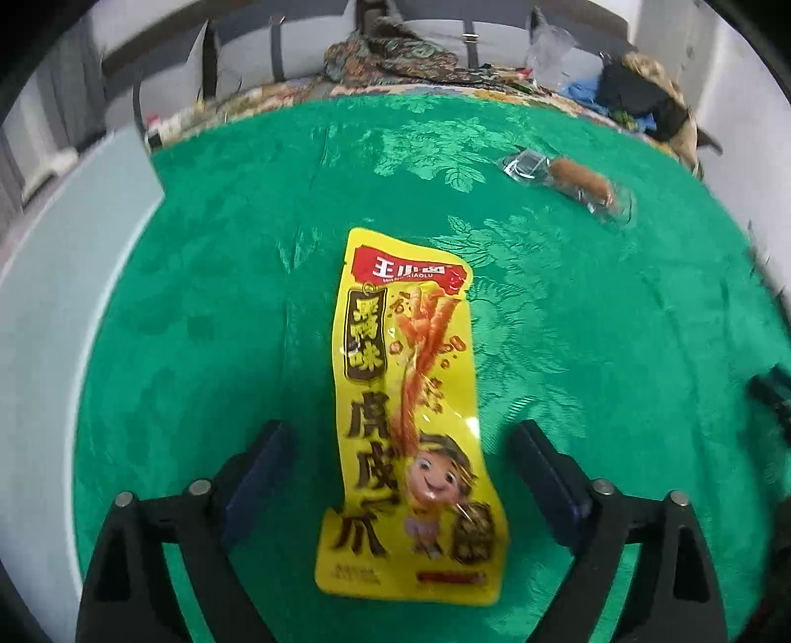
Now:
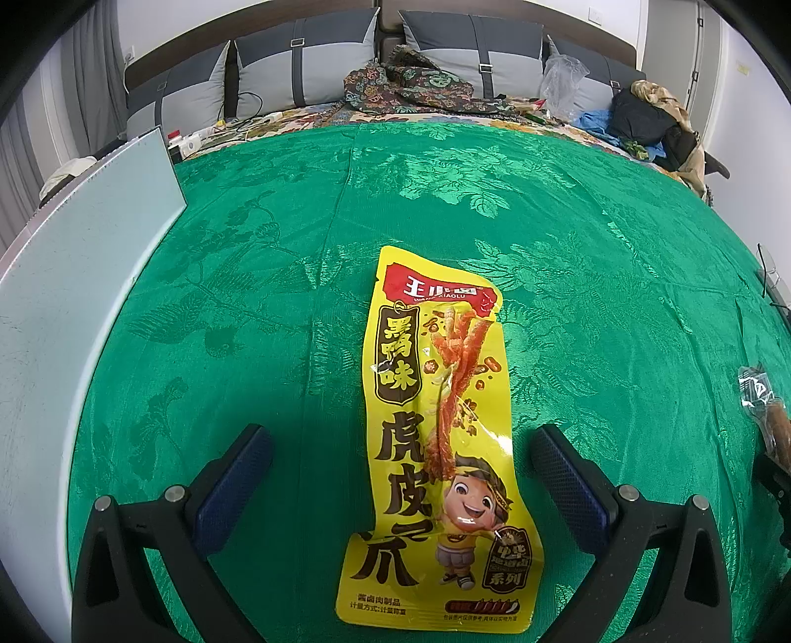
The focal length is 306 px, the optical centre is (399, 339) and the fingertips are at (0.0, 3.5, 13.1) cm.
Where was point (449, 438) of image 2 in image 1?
[413, 416]
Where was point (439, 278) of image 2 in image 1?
[408, 257]
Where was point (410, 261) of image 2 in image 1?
[379, 243]
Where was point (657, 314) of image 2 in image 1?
[635, 289]
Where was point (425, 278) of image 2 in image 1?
[394, 258]
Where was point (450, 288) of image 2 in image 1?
[418, 267]
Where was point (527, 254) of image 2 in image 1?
[500, 229]
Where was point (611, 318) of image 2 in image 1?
[585, 294]
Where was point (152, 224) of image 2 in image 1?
[132, 216]
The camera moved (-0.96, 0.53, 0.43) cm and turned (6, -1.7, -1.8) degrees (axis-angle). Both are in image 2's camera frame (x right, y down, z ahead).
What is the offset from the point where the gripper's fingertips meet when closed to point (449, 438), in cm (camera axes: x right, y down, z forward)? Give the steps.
Same point in image 1: (413, 416)
Lens distortion: small
Without the rotation = (413, 416) rotated by (-6, 1.7, 1.8) degrees = (420, 452)
Shift in x = 420 − 449 = -29 px
Pixels from centre = 420 − 399 = 21 px
Depth = (focal length × move right − pixels from centre × move ahead) / shift = (306 × (-0.96) − 21 × 0.43) / (-29) = (-293.76 − 9.03) / (-29) = -302.79 / (-29) = 10.4 cm
Right of the camera ≈ 1.8 cm
Down from the camera ≈ 3.5 cm
From the fingertips = (right, down, depth) − fingertips = (1.8, 3.5, 10.4) − (0.0, 3.5, 13.1) = (1.8, 0.0, -2.7) cm
If I closed now, would that point be between the fingertips? maybe
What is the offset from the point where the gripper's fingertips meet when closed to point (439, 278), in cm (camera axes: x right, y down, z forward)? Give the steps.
Same point in image 1: (408, 257)
Lens distortion: small
Without the rotation = (408, 257) rotated by (-6, 1.7, 1.8) degrees = (419, 291)
Shift in x = 419 − 439 = -20 px
Pixels from centre = 419 − 399 = 20 px
Depth = (focal length × move right − pixels from centre × move ahead) / shift = (306 × (-0.96) − 20 × 0.43) / (-20) = (-293.76 − 8.6) / (-20) = -302.36 / (-20) = 15.1 cm
Right of the camera = (x − centre x) × depth / focal length = (439 − 399) × 15.1 / 306 = 2.0 cm
Down from the camera = (y − centre y) × depth / focal length = (278 − 339) × 15.1 / 306 = -3.0 cm
From the fingertips = (right, down, depth) − fingertips = (2.0, -3.0, 15.1) − (0.0, 3.5, 13.1) = (2.0, -6.5, 2.0) cm
If I closed now, would that point be between the fingertips? no
